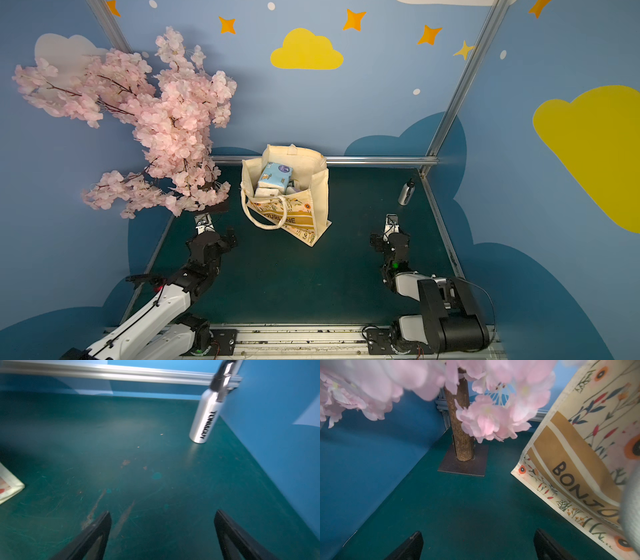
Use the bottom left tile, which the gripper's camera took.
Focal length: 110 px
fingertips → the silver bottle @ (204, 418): 23.4cm.
